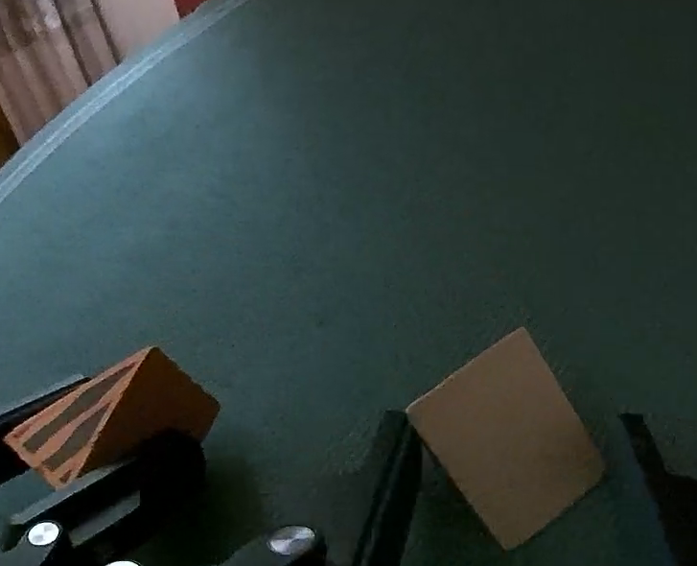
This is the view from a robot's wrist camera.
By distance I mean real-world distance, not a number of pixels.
Question: Find the distance between the point at column 24, row 87 and the point at column 265, row 152.
Answer: 199.9 cm

Question: Find the distance between the point at column 147, row 262 and the point at column 347, row 34.
Answer: 16.2 cm

Question: Find the distance between the point at column 181, row 82 and the point at column 112, row 517.
Answer: 26.6 cm

Question: Estimate the camera's range to the point at column 150, row 2.
Answer: 138.5 cm

Question: So how far away from us is the point at column 147, row 262 in this picture?
Answer: 21.3 cm

